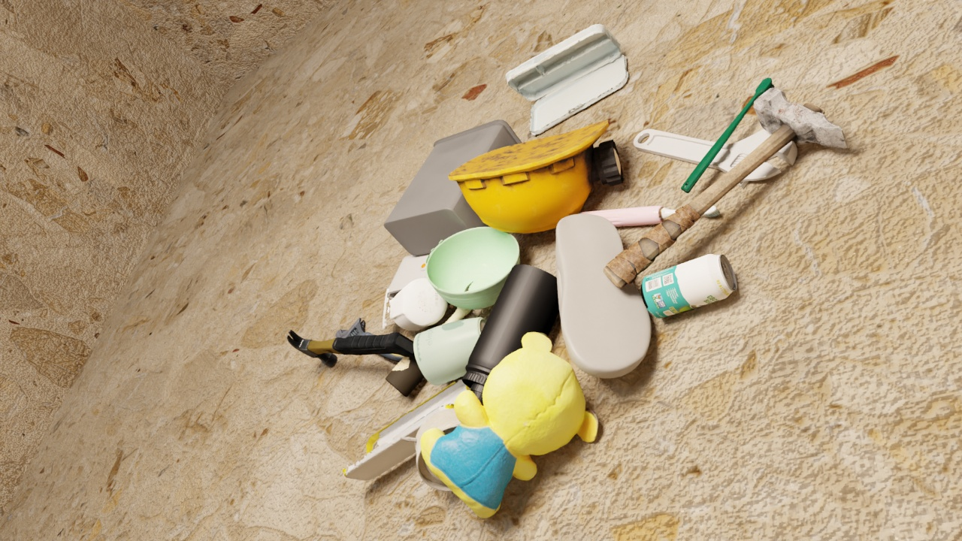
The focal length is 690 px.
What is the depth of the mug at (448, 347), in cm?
103.2
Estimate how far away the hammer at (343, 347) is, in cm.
116.2
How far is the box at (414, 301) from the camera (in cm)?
115.3
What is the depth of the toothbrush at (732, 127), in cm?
91.4
